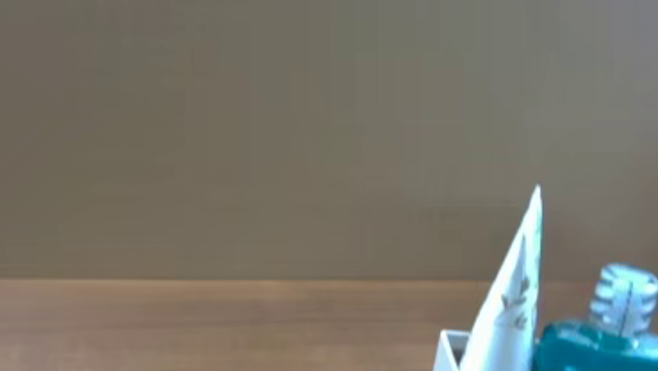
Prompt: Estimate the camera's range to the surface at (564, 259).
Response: approx. 29.5 inches

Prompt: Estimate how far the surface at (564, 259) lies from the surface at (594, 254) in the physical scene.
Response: approx. 1.6 inches

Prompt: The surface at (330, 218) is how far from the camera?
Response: approx. 26.1 inches

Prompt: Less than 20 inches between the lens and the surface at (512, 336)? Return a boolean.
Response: true

